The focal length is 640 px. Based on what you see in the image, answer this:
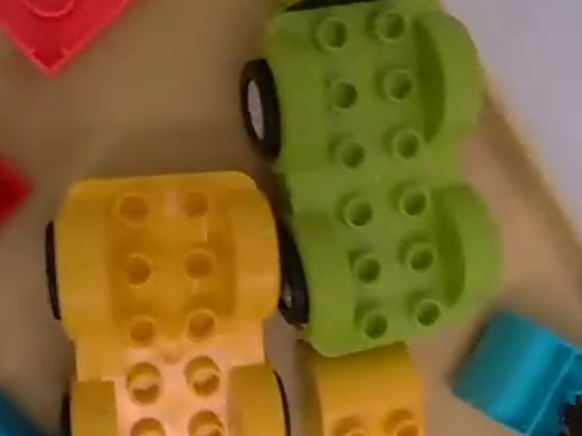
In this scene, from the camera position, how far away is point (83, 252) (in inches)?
6.08

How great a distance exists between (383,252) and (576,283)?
0.279ft

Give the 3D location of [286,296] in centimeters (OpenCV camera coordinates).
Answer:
(-0.2, 2.2, 18.0)

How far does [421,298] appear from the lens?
0.622 feet

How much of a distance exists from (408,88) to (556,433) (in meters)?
0.119

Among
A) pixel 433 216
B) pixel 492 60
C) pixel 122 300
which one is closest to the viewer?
pixel 122 300

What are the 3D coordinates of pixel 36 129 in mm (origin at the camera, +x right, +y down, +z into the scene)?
(-73, -25, 177)

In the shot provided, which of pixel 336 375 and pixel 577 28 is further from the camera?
pixel 577 28

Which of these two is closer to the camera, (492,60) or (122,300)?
(122,300)

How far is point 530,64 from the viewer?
21.7 centimetres

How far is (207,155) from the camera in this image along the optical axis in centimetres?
19.1

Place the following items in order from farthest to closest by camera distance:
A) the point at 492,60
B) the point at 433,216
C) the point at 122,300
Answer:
the point at 492,60
the point at 433,216
the point at 122,300

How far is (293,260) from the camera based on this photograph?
0.178 meters

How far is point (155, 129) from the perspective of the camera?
0.186m

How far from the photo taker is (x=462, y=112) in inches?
7.02

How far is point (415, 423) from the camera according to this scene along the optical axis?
19.5 cm

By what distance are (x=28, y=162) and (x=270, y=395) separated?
9.5 centimetres

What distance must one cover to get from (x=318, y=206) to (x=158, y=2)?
7.4 cm

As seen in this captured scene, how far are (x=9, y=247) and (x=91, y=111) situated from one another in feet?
0.151

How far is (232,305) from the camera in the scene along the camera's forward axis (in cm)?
17.0

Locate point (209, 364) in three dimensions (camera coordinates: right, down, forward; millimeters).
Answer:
(-22, 40, 172)

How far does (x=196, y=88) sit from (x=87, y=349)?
0.081 meters
